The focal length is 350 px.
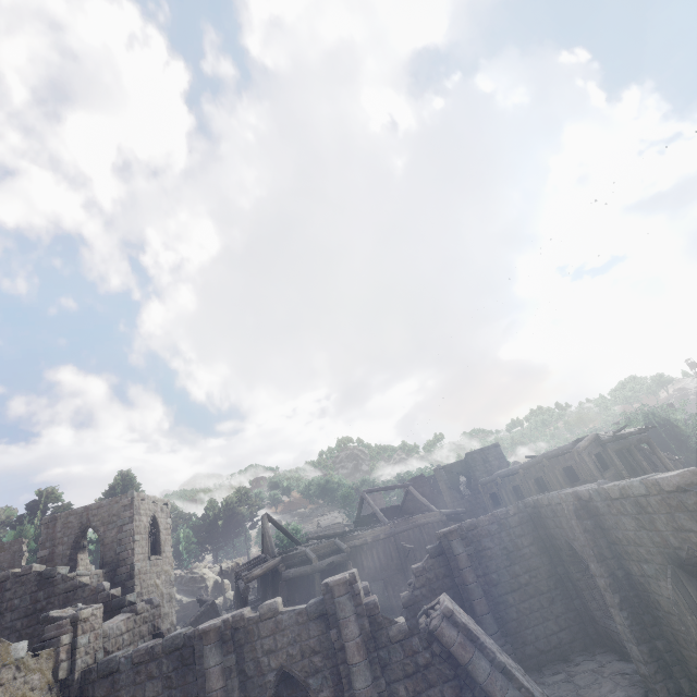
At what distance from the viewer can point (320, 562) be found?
23.4 m

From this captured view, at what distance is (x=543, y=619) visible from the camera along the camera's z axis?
51.8 feet

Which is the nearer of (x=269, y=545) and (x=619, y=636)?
(x=619, y=636)

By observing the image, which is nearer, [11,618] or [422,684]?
[422,684]

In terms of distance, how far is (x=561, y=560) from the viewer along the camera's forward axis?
1633 cm

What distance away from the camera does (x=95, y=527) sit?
23828 mm

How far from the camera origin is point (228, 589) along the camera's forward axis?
43.0m

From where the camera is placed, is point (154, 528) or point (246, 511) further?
point (246, 511)

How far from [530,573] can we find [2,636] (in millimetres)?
25448

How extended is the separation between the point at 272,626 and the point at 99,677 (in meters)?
5.99

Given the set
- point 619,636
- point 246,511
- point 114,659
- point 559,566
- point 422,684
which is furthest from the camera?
point 246,511

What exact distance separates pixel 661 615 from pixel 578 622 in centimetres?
598

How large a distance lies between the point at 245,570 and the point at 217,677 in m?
16.1

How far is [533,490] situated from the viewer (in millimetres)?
22859

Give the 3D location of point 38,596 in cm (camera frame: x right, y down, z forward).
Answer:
(-1546, 1236, 1739)

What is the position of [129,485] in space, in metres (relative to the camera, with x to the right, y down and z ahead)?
(-32.61, 20.31, 51.78)

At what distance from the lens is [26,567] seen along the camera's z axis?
18047mm

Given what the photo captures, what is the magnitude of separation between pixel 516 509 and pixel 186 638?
15.5 m

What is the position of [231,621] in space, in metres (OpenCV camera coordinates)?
(-4.14, 9.66, 12.34)

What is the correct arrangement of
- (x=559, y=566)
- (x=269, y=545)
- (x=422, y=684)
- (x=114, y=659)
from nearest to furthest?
1. (x=422, y=684)
2. (x=114, y=659)
3. (x=559, y=566)
4. (x=269, y=545)

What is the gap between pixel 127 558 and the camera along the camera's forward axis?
2308 cm

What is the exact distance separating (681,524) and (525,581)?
31.1 feet

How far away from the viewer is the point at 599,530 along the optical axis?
12711 mm
